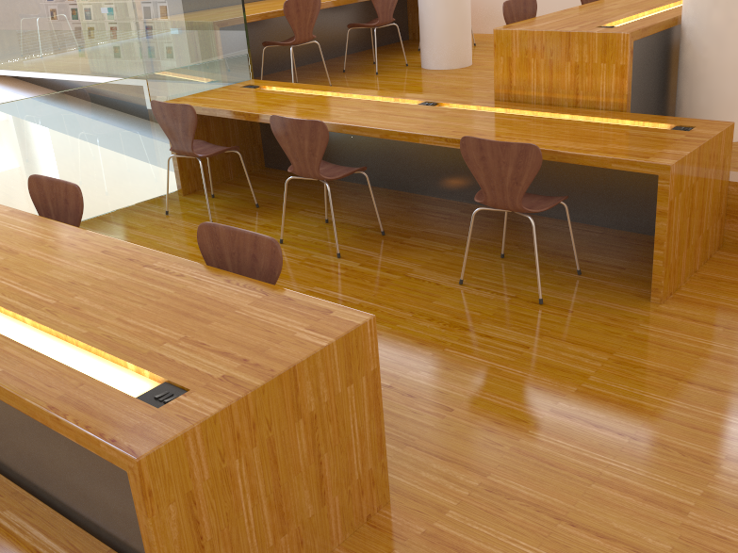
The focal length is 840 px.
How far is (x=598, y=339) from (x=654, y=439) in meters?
0.67

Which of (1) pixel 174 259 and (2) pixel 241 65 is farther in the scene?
(2) pixel 241 65

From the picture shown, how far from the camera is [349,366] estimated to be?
216 cm

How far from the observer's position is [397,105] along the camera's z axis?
459 centimetres

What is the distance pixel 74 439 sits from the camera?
1.84 metres

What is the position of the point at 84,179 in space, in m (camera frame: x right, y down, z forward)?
(-1.69, -0.58, 4.99)

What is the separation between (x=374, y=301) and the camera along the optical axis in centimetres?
370

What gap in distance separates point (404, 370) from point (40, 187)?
166 centimetres

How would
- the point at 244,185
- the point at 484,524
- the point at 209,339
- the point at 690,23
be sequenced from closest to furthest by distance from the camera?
the point at 209,339
the point at 484,524
the point at 690,23
the point at 244,185

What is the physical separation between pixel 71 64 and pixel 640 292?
16.7 feet

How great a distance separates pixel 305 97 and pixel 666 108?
81.0 inches

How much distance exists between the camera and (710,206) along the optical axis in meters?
3.71

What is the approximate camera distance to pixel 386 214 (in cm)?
476

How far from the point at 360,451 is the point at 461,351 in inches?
41.0

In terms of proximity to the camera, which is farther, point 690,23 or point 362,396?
point 690,23

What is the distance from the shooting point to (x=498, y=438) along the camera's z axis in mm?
2687

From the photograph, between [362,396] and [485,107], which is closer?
[362,396]

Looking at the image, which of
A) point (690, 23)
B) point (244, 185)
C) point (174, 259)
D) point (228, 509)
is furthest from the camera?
point (244, 185)

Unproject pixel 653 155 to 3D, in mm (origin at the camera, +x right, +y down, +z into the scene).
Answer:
(1152, -488, 3352)

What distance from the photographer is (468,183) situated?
4.78m

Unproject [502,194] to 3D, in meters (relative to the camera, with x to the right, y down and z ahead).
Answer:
(0.57, -0.35, 3.51)

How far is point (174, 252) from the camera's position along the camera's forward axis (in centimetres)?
445

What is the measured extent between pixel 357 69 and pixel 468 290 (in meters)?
3.89
